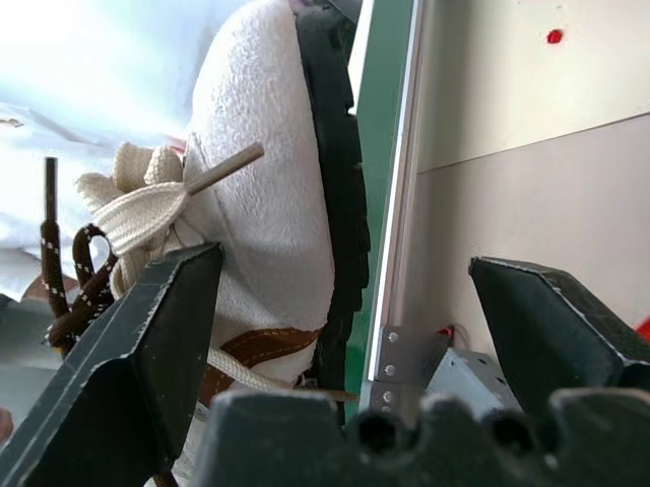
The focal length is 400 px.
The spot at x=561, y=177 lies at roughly 0.250 meters from the camera.
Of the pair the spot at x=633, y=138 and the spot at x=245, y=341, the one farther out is the spot at x=633, y=138.
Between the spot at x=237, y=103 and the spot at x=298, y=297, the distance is 0.054 meters.
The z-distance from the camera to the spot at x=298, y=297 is 0.114 meters.
